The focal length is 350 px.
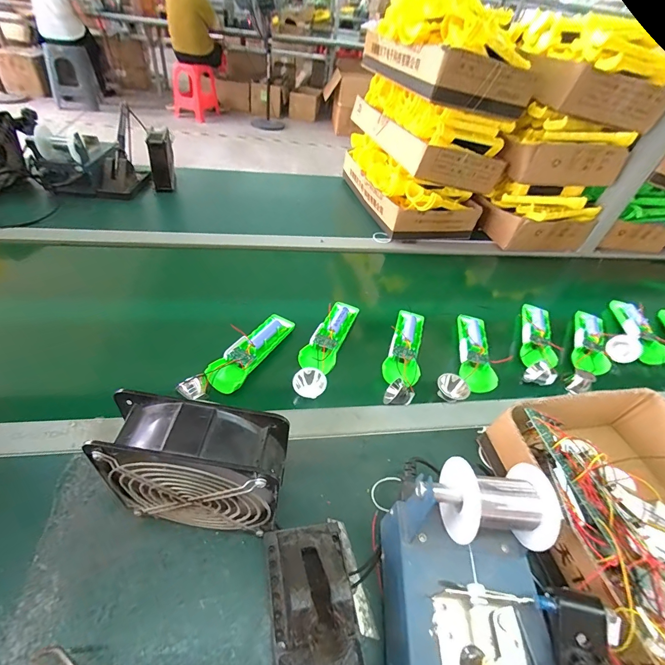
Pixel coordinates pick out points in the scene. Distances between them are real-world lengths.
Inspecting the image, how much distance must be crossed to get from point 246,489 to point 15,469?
29.5cm

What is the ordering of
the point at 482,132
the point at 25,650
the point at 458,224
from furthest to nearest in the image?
the point at 458,224 → the point at 482,132 → the point at 25,650

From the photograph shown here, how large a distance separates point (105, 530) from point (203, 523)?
0.330 ft

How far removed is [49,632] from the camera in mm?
271

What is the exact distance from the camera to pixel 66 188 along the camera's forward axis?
2.599 feet

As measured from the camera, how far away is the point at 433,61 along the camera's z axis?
0.671m

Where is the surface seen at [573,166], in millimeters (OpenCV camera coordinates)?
(487, -336, 772)

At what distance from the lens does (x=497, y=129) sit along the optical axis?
770mm

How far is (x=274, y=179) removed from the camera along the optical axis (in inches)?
42.68

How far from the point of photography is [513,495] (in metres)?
0.298

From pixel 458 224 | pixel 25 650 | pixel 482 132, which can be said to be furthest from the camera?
pixel 458 224

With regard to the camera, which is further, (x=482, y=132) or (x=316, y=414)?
(x=482, y=132)

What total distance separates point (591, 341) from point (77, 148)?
109.0 centimetres

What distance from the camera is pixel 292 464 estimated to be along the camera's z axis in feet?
1.323

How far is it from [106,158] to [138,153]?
193 millimetres

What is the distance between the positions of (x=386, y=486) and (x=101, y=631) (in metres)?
0.293

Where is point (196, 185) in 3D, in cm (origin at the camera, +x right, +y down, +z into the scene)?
(-38.0, -40.4, 96.8)

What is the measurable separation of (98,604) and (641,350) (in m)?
0.846

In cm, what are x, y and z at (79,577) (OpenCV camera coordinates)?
(-23.2, 22.4, 30.1)

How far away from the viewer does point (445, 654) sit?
0.836 ft

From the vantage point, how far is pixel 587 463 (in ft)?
1.249

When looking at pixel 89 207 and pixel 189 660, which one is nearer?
pixel 189 660

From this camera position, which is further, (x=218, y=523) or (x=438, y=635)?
(x=218, y=523)
